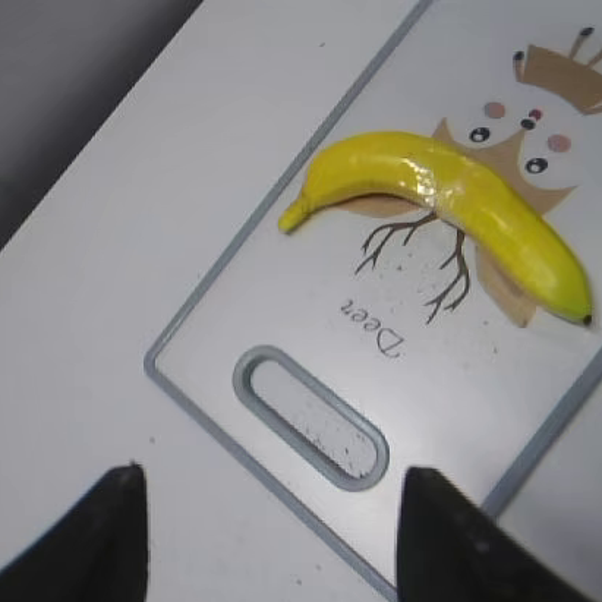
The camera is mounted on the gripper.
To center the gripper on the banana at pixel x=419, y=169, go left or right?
Right.
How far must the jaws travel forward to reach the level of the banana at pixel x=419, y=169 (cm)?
30.3 centimetres.
